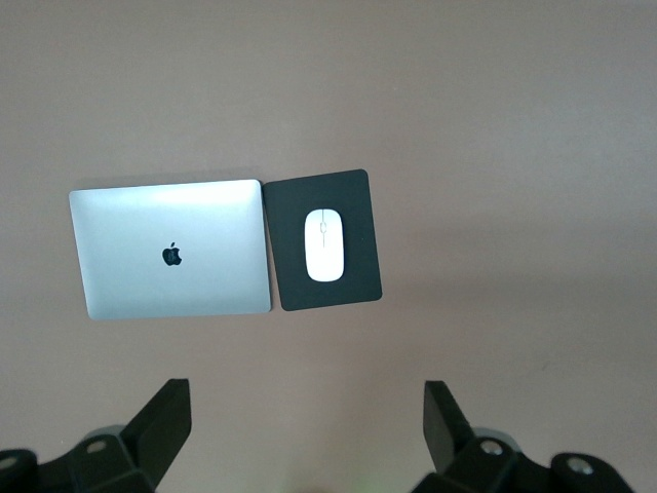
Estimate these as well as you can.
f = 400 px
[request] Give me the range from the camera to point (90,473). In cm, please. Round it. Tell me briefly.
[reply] It's roughly 9 centimetres from the lens.
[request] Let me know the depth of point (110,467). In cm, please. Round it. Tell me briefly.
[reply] Depth: 9 centimetres.
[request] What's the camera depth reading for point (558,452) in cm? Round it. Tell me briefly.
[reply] About 68 centimetres from the camera.
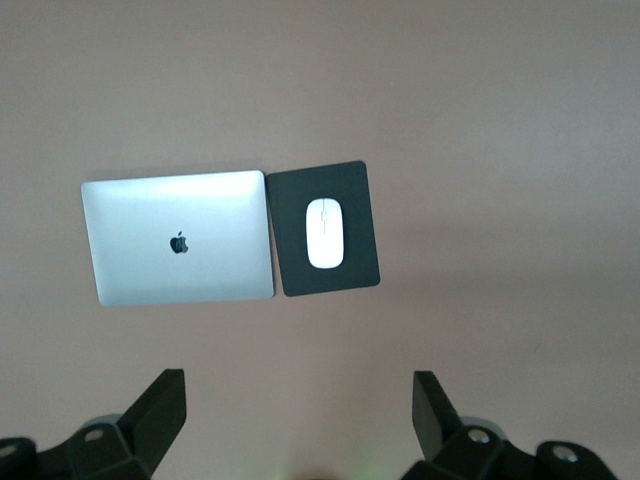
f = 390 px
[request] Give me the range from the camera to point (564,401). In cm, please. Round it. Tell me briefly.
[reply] It's roughly 68 centimetres from the lens.
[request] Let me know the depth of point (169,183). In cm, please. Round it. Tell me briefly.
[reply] Depth: 63 centimetres.
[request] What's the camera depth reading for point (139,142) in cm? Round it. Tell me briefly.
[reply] About 63 centimetres from the camera.
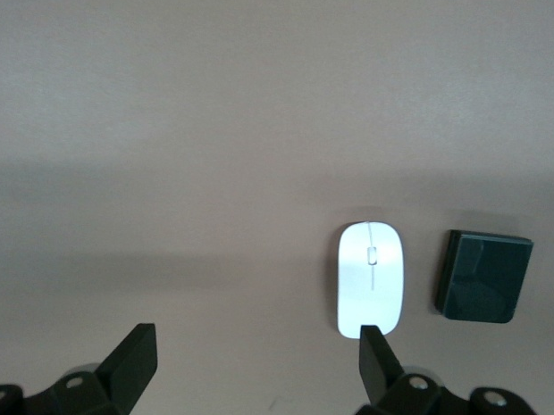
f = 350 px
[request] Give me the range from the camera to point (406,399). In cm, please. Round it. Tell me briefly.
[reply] It's roughly 10 centimetres from the lens.
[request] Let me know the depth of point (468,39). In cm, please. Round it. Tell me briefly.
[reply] Depth: 29 centimetres.
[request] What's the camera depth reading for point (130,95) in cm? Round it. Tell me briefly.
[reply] About 28 centimetres from the camera.
